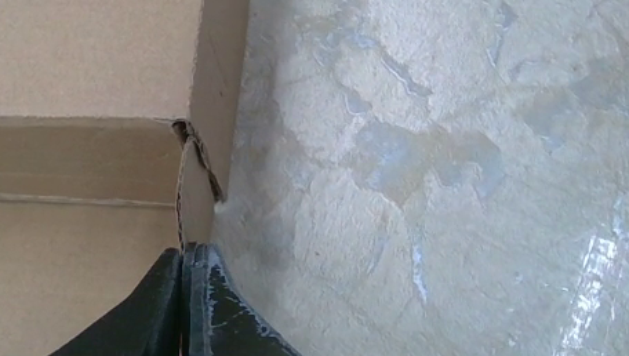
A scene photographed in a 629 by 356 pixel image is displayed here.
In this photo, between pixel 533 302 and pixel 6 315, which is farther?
pixel 533 302

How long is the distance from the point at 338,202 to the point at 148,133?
0.239 ft

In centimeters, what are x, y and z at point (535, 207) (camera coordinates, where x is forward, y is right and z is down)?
(19.4, 6.6, 0.9)

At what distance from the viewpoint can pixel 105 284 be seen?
164mm

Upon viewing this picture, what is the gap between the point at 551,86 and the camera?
209 mm

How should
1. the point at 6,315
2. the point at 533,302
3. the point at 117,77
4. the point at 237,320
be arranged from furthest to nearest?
the point at 533,302, the point at 6,315, the point at 117,77, the point at 237,320

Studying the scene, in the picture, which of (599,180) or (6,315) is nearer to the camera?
(6,315)

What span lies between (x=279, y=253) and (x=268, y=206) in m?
0.02

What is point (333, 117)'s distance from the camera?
0.20 meters

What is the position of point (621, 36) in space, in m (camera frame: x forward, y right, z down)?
(0.215, 0.102, -0.048)

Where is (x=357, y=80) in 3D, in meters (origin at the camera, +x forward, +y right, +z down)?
(0.210, 0.014, -0.034)

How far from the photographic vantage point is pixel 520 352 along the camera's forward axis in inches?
7.03

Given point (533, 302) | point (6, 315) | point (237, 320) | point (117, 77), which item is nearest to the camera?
point (237, 320)

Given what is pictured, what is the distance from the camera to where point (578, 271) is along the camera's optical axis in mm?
187

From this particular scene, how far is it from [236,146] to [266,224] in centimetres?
2.9

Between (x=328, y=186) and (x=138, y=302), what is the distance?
0.10 m

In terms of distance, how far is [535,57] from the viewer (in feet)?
0.70

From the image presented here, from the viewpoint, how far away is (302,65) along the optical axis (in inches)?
8.35

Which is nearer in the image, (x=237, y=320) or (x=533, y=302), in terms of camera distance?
(x=237, y=320)

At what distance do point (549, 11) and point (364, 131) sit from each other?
0.08 metres

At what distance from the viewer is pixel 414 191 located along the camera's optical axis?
0.20 metres

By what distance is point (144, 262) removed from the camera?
6.55 inches

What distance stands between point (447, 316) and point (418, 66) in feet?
0.28
